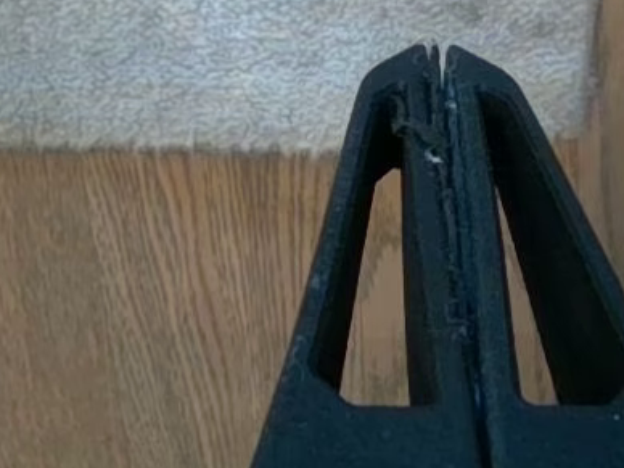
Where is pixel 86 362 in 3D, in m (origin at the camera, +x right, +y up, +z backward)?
(-0.119, -0.067, -0.554)

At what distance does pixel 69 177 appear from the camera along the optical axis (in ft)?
1.642

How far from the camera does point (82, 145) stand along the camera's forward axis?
47.7 cm

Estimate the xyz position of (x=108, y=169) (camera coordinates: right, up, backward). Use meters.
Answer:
(-0.097, 0.031, -0.497)

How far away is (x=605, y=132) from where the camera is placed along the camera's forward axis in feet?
1.545

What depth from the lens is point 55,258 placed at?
0.524 m

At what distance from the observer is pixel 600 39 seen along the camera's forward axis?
0.449 metres

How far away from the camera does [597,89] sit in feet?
1.513

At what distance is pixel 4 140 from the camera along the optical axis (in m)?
0.482

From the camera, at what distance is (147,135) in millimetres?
470

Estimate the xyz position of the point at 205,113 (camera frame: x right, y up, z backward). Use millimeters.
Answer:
(-48, 54, -459)

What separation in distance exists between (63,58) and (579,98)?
0.230 m

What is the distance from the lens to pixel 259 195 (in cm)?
49.9
